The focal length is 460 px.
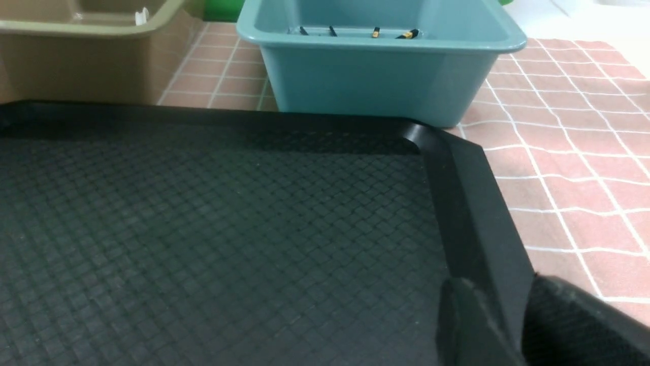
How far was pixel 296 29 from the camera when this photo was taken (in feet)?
1.946

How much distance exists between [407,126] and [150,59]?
0.225 m

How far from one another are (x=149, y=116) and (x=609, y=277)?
0.378 m

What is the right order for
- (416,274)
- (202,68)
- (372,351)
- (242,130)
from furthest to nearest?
(202,68) → (242,130) → (416,274) → (372,351)

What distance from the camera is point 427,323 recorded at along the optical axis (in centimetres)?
25.8

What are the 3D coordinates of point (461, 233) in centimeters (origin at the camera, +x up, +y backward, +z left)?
(-2.7, -29.7, -8.2)

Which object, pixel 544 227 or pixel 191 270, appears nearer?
pixel 191 270

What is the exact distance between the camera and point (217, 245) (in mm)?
298

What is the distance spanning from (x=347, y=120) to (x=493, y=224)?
168 mm

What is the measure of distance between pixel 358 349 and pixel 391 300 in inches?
1.51

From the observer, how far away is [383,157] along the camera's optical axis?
0.379m

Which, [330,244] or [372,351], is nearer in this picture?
[372,351]

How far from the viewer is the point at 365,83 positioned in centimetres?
38.4

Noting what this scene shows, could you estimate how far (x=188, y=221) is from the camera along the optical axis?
314 millimetres

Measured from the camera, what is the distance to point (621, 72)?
540 mm

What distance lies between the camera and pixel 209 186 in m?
0.342

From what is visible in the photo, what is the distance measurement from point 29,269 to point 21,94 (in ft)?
0.663

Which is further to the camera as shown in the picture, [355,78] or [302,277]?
[355,78]

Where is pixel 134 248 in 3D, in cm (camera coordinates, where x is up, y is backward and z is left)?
(-3.6, -29.4, 12.7)

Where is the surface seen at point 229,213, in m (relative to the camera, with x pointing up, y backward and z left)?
(-0.016, -0.321, 0.073)

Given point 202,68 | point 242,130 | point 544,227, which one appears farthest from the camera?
point 202,68

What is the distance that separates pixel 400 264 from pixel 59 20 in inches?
20.76

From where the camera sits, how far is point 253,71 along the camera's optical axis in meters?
0.504
